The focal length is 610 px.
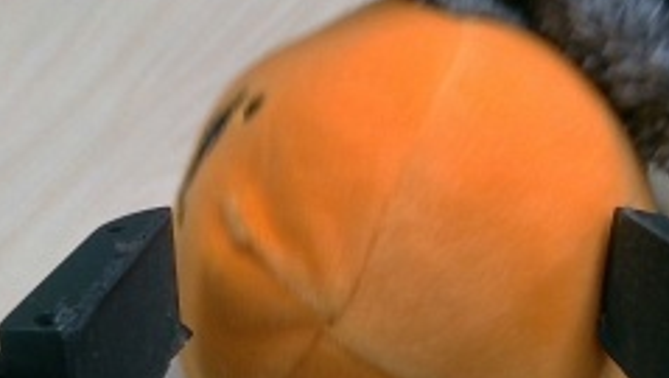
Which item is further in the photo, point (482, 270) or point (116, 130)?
point (116, 130)

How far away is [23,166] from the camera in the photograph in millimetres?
258

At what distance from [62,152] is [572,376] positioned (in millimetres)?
235

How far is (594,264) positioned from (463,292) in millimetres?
21

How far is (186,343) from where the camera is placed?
4.08 inches

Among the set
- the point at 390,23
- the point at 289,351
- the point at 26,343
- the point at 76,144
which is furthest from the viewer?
the point at 76,144

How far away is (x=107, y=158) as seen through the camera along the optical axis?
261mm

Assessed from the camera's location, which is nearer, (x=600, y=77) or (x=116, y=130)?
(x=600, y=77)

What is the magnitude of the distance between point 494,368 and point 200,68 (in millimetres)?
242

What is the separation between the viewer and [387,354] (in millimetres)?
102

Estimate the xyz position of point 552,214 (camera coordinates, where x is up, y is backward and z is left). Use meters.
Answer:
(-0.004, -0.095, -0.034)

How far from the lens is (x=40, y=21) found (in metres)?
0.34

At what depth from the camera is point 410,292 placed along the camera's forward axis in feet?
0.33

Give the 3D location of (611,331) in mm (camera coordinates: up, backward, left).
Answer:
(-22, -94, -43)

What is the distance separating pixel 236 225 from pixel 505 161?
0.05 m

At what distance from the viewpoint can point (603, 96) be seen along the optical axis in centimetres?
12.3

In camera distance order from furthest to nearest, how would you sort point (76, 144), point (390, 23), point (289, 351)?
point (76, 144), point (390, 23), point (289, 351)

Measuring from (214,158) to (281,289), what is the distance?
0.03 metres

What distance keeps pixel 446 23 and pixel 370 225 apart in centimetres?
4.2

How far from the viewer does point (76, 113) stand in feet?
0.93

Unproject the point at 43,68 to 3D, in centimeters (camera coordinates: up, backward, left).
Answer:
(6.0, -30.7, 14.7)

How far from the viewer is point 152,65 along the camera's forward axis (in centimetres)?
30.9
